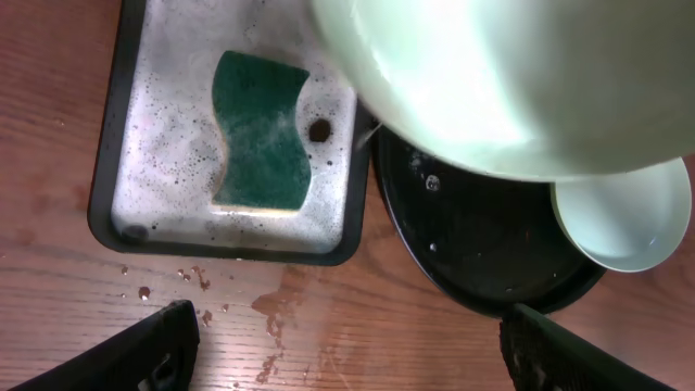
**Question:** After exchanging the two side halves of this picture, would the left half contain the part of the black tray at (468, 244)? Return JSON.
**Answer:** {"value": "yes"}

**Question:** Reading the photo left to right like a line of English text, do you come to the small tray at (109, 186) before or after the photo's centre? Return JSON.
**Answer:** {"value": "before"}

